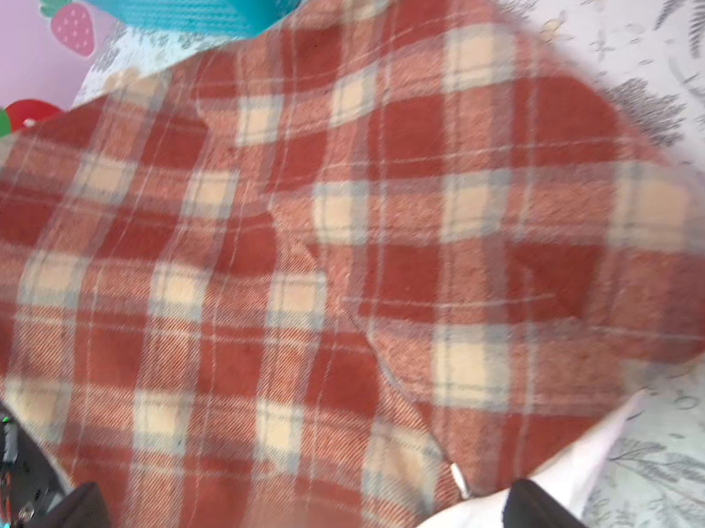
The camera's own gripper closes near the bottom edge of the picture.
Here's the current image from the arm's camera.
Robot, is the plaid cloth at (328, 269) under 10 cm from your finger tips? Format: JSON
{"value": false}
